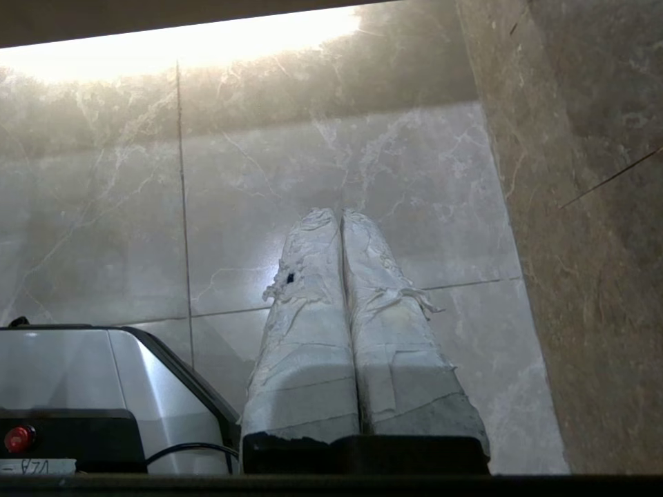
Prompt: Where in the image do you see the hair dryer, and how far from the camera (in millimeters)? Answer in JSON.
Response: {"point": null, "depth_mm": null}

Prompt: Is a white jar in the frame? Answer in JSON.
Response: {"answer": false}

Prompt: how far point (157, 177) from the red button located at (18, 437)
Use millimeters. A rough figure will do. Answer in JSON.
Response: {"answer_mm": 483}

